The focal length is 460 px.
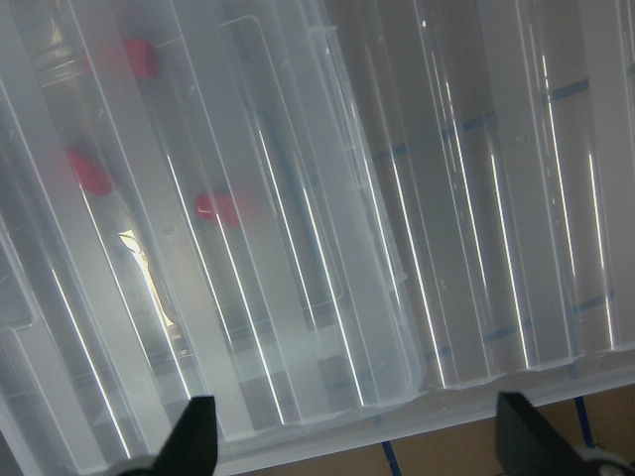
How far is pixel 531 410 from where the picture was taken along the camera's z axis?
132 mm

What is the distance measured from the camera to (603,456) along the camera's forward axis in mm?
457

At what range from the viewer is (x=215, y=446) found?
0.482 feet

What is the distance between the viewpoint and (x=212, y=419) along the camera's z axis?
14.2 centimetres

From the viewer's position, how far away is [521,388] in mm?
346

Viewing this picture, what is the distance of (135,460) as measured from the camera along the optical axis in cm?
36.8

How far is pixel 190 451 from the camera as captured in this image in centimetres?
11.8

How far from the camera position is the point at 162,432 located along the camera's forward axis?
0.367 m
